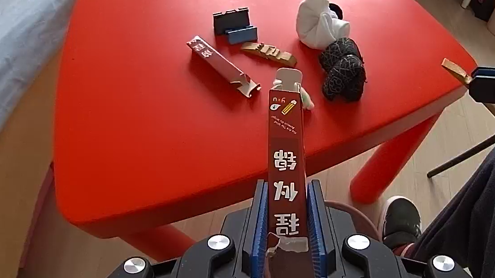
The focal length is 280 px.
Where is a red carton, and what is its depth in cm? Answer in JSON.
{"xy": [286, 150], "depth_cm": 12.4}
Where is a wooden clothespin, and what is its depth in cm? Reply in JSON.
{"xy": [445, 62], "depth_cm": 16.5}
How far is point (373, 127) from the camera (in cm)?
24.0
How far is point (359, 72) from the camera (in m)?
0.23
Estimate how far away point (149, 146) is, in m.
0.21
